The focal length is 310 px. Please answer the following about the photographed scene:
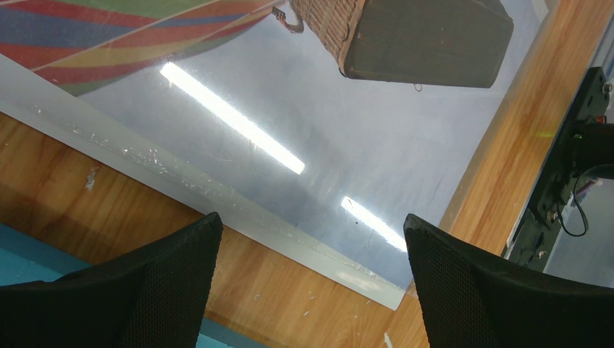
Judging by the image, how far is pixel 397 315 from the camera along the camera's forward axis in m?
0.25

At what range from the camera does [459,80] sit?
0.23m

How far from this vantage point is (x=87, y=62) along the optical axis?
111 millimetres

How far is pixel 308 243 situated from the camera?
182 mm

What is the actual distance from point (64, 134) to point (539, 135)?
400 mm

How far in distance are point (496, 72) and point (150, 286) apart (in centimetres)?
28.8

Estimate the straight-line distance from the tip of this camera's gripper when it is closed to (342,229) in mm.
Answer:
52

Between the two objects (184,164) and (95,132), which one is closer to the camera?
(95,132)

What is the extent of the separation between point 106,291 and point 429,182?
21.5cm

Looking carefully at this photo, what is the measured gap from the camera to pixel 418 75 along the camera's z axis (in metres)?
0.21

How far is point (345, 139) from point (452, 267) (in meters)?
0.10

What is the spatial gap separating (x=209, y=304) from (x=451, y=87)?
0.21 m

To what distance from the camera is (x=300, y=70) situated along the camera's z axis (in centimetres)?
15.9

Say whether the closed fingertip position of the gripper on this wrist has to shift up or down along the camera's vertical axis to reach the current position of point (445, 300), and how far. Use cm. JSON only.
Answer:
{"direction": "down", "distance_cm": 2.1}

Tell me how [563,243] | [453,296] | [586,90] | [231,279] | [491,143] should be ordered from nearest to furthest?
[453,296], [231,279], [491,143], [586,90], [563,243]

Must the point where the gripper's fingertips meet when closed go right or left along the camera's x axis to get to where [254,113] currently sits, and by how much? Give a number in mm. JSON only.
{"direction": "left", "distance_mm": 27}

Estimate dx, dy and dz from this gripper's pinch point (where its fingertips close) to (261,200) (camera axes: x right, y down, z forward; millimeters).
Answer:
(-25, -7, 11)

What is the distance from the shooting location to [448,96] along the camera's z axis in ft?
0.75

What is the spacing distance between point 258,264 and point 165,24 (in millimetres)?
121

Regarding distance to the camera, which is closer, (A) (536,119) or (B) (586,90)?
(A) (536,119)

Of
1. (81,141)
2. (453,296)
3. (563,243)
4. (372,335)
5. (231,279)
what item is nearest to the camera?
(453,296)

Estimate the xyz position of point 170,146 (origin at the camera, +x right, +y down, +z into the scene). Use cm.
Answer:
(-6.0, -1.3, 13.2)

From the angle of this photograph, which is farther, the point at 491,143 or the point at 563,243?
the point at 563,243

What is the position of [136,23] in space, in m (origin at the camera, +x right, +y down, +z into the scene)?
(-0.067, -0.058, 0.117)

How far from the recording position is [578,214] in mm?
429

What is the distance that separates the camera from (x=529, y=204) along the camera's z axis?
1.143ft

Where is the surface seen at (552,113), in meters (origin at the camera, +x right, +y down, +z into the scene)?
(0.264, -0.070, 0.340)
